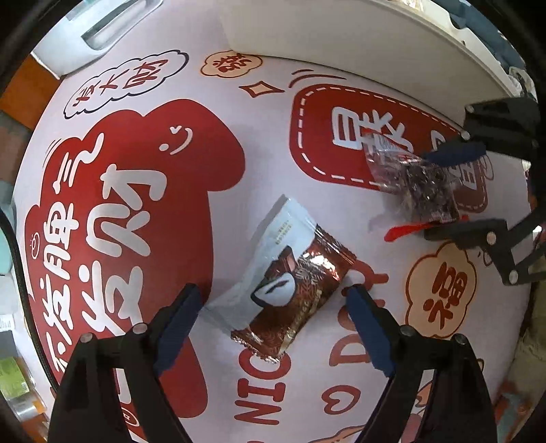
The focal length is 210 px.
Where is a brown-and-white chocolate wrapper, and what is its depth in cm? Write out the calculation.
Pixel: (287, 283)
Opposite edges: (251, 260), (316, 310)
Size in pixels = √((316 − 251)² + (310 − 260)²) = 82 px
True size ≈ 4.7 cm
Distance from the camera = focal length × true size ÷ size in pixels = 210 × 4.7 ÷ 82 = 12.0 cm
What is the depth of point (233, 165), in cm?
12.8
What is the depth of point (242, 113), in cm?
13.3
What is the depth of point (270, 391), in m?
0.108
